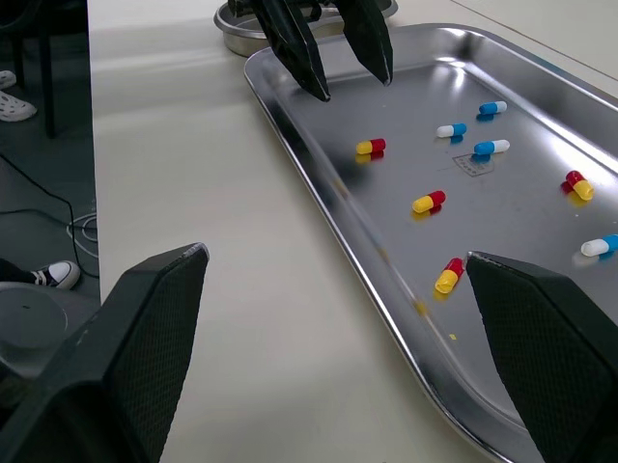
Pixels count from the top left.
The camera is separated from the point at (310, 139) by 23.9 cm.
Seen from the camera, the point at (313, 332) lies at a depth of 14.8 cm.
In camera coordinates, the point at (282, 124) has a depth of 21.7 cm.
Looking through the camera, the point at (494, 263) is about 9.0 cm away.
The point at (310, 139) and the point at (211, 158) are 6.2 cm apart.
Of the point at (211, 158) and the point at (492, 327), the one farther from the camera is the point at (211, 158).
